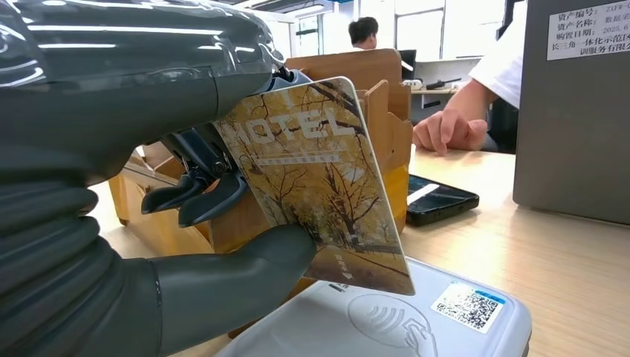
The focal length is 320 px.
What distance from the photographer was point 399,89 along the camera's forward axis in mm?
243

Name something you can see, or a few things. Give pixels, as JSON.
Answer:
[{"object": "grey card reader", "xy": [417, 320]}, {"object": "hotel room key card", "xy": [319, 187]}]
